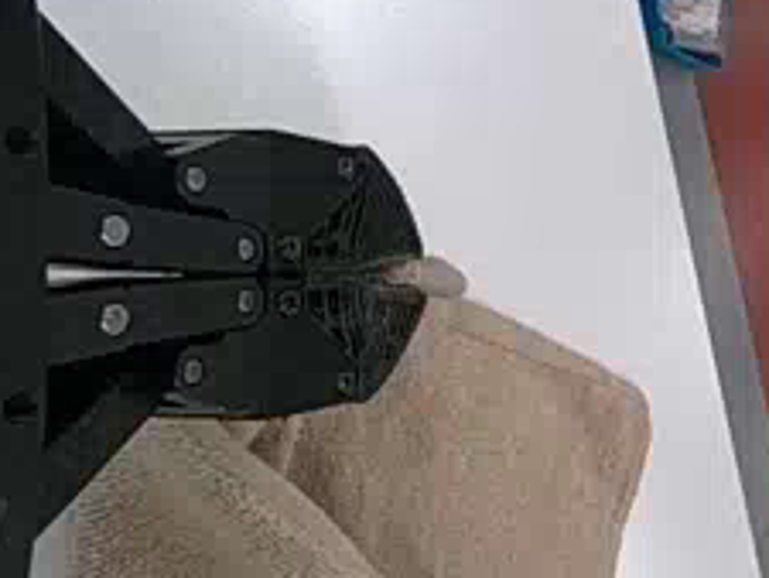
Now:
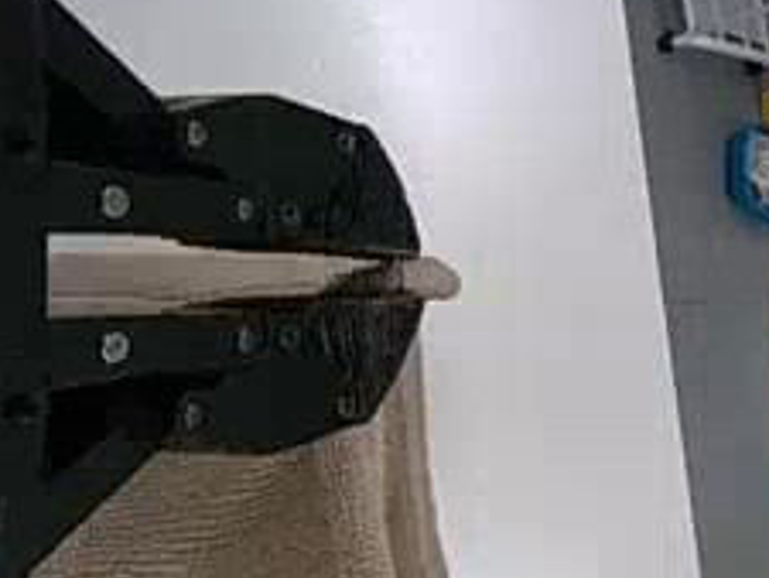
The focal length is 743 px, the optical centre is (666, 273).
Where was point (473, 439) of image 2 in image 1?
[563, 300]
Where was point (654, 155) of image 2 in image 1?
hidden
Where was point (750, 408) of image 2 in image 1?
hidden
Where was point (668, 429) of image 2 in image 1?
[687, 276]
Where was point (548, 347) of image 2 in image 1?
[601, 222]
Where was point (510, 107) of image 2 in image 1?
[549, 23]
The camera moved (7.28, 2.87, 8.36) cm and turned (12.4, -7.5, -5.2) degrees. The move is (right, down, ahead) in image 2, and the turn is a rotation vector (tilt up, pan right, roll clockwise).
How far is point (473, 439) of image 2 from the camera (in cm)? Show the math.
Same point in image 1: (563, 300)
Lens distortion: small
With the camera's turn undone = (563, 300) rotated by (-12.4, 7.5, 5.2) degrees = (650, 458)
Parallax in x = 650 − 473 = 177 px
Pixels from centre = 650 − 666 = -16 px
Depth = (focal length × move right − pixels from centre × move ahead) / parallax = (743 × 7.28 − (-16) × 8.36) / 177 = (5409.04 − (-133.76)) / 177 = 5542.8 / 177 = 31.3 cm
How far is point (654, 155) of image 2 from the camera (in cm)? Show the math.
Same point in image 1: hidden, so can't triangulate
Estimated depth ≈ 171.7 cm
